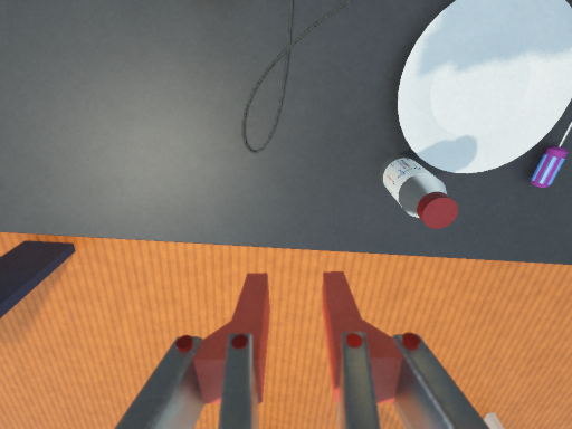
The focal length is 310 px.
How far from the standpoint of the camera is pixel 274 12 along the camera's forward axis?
296mm

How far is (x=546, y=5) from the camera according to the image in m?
0.280

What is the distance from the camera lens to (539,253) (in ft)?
1.366

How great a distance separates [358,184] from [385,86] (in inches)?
4.40

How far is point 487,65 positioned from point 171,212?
0.387 metres

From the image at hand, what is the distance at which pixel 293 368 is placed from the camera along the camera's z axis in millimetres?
1802

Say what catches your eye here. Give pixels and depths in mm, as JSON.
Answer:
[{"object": "screwdriver", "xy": [550, 163], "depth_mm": 343}, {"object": "plate", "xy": [486, 82], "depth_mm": 319}, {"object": "bottle", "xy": [418, 191], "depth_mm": 280}]

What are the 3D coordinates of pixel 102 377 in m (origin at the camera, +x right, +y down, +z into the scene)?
(-1.095, 0.969, 1.835)

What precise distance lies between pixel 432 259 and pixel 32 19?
1.557m

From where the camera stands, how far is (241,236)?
1.327 ft

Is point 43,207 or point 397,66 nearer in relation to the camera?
point 397,66

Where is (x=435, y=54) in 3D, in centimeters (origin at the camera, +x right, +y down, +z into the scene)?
(14.6, -15.7, 30.2)

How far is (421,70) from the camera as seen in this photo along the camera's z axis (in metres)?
0.307

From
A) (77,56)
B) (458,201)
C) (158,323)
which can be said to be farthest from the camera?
(158,323)

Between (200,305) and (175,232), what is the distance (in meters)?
1.305

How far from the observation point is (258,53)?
0.311 meters

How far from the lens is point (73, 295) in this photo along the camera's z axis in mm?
1562

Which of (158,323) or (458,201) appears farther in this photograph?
(158,323)
